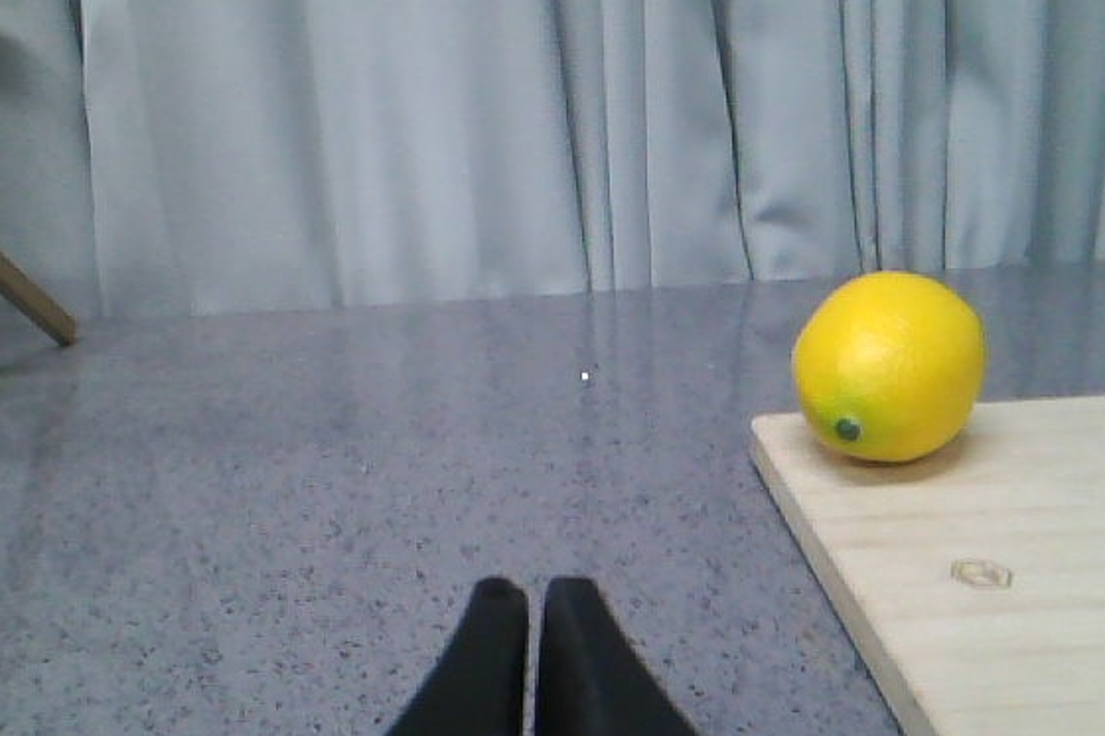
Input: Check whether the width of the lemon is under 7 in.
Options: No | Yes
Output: Yes
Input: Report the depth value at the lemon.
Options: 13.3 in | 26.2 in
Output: 13.3 in
